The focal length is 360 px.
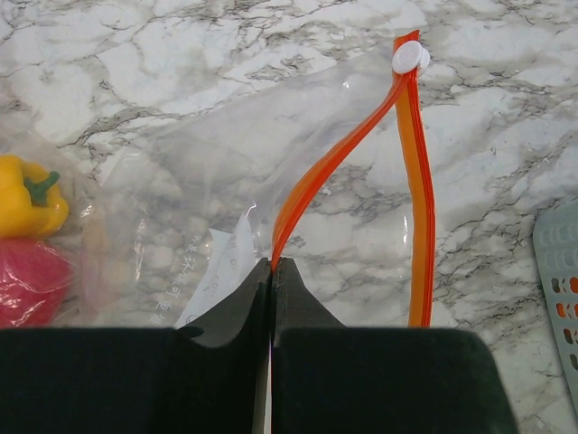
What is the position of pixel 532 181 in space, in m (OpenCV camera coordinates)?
(0.252, -0.042, 0.368)

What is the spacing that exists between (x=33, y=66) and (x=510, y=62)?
52.0 centimetres

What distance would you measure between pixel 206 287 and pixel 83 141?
0.194 meters

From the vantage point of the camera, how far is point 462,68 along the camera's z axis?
0.392m

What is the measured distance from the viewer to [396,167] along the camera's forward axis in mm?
363

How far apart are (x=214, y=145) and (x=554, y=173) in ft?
1.177

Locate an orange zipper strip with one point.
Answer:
[417, 181]

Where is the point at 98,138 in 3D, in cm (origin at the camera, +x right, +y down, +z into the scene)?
(-19.5, -8.4, 35.5)

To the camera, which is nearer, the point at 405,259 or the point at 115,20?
the point at 405,259

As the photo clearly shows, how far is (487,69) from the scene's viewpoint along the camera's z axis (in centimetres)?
39.3

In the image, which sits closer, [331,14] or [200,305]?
[200,305]

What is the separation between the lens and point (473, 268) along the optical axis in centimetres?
34.6

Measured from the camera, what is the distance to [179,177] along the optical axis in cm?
35.0

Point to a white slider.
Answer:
(409,59)

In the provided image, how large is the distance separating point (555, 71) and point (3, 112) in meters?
0.597

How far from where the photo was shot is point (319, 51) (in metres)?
0.387

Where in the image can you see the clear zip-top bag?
[226, 172]

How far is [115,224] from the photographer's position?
1.109 feet

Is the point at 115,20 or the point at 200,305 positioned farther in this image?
the point at 115,20

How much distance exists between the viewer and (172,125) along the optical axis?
361 mm
